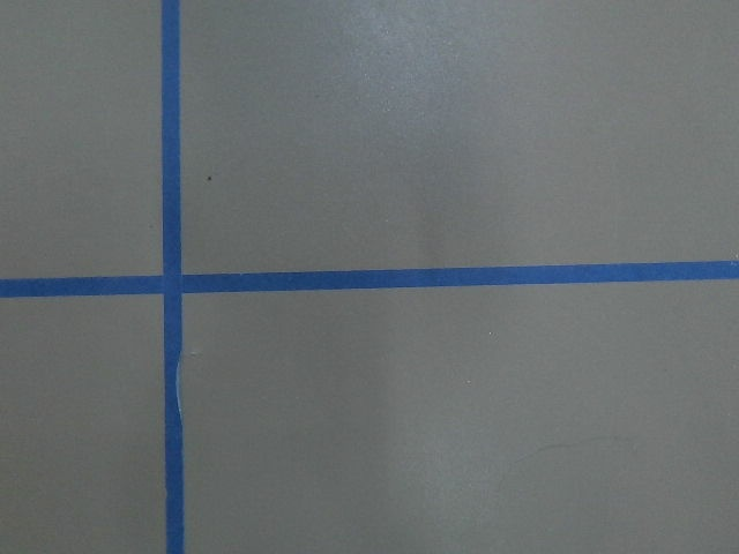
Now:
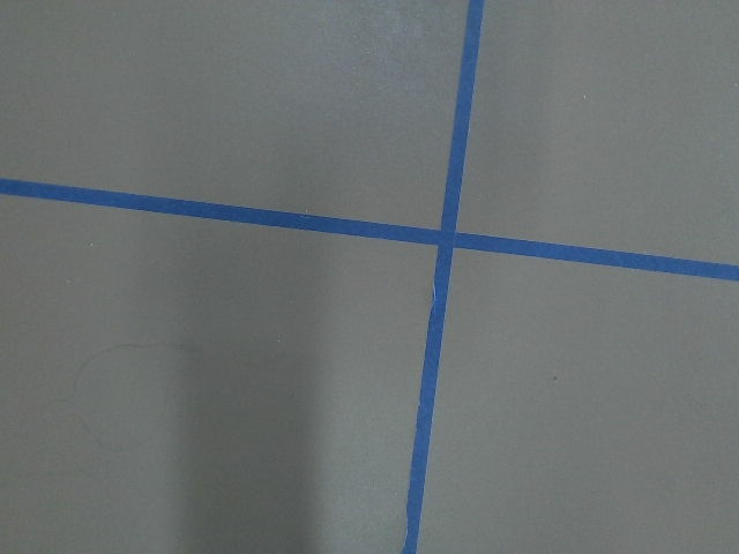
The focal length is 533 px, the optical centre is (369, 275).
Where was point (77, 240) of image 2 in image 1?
[466, 330]
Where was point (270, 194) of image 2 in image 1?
[683, 242]
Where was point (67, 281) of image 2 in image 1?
[461, 379]
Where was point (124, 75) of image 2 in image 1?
[491, 127]
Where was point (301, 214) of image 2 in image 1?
[722, 259]
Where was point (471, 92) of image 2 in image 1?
out of view
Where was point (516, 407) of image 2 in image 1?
out of view
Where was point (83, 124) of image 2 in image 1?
[452, 191]
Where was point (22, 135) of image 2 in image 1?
[382, 215]
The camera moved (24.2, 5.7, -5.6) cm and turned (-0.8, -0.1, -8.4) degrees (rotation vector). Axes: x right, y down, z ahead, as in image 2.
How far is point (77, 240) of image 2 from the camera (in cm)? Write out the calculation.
Same point in image 1: (466, 330)
Lens distortion: small
Without the rotation = (466, 330) rotated by (0.8, 0.1, 8.4) degrees = (458, 336)
Disparity in x = 458 − 77 = 381 px
Pixels from centre = 458 − 369 = 89 px
Depth = (focal length × move right − pixels from centre × move ahead) ÷ disparity = (533 × 24.2 − 89 × (-5.6)) ÷ 381 = (12898.6 − (-498.4)) ÷ 381 = 13397 ÷ 381 = 35.2 cm
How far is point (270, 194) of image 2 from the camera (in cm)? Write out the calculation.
Same point in image 1: (683, 242)
Lens distortion: small
Without the rotation = (683, 242) rotated by (0.8, 0.1, 8.4) degrees = (686, 281)
Disparity in x = 686 − 270 = 416 px
Pixels from centre = 686 − 369 = 317 px
Depth = (focal length × move right − pixels from centre × move ahead) ÷ disparity = (533 × 24.2 − 317 × (-5.6)) ÷ 416 = (12898.6 − (-1775.2)) ÷ 416 = 14673.8 ÷ 416 = 35.3 cm
